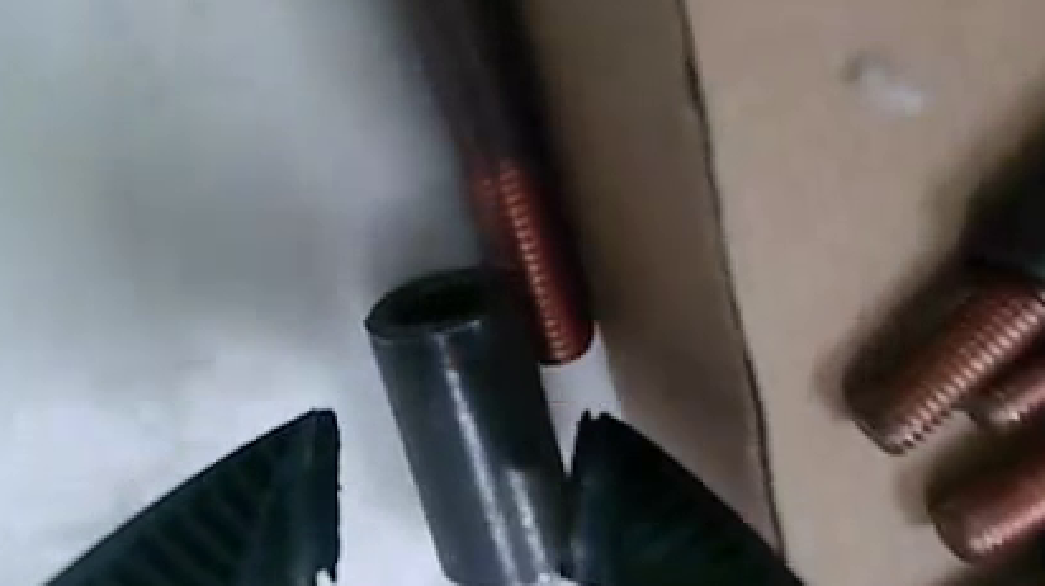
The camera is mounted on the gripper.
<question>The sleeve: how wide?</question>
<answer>around 0.017 meters</answer>
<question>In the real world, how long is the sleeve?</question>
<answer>around 0.038 meters</answer>
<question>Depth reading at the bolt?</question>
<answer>around 0.121 meters</answer>
